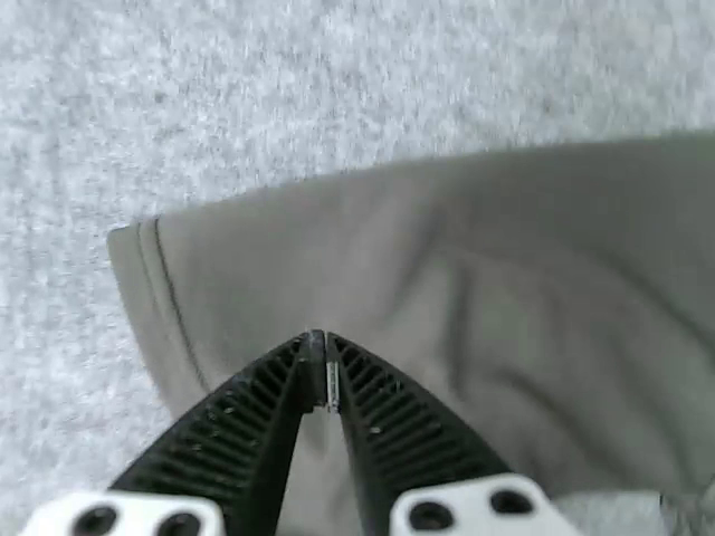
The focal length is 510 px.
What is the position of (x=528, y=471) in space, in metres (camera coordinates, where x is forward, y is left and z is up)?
(0.201, -0.073, -0.082)

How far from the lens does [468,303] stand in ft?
0.636

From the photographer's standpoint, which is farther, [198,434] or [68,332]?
[68,332]

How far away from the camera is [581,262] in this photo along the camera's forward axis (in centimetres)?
19.7

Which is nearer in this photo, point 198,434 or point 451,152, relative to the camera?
point 198,434

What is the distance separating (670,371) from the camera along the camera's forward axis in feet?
0.675

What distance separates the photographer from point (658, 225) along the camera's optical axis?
0.195 metres

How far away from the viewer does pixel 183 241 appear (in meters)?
0.196

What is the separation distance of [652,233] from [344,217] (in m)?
0.118

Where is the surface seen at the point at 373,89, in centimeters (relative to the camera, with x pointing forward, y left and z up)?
(19.2, -1.1, 6.6)

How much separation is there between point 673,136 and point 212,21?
181mm

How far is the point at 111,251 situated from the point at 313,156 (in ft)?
0.282

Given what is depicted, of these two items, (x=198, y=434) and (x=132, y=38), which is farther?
(x=132, y=38)

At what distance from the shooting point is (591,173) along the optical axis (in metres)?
0.197

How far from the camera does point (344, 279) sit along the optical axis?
0.651 feet

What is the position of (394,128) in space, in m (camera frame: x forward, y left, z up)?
(0.194, -0.019, 0.052)

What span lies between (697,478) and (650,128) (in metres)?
0.145

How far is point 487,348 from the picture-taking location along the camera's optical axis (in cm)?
19.5

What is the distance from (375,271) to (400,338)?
1.07 inches

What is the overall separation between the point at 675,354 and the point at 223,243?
0.185 m

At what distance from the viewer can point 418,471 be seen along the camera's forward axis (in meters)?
0.084
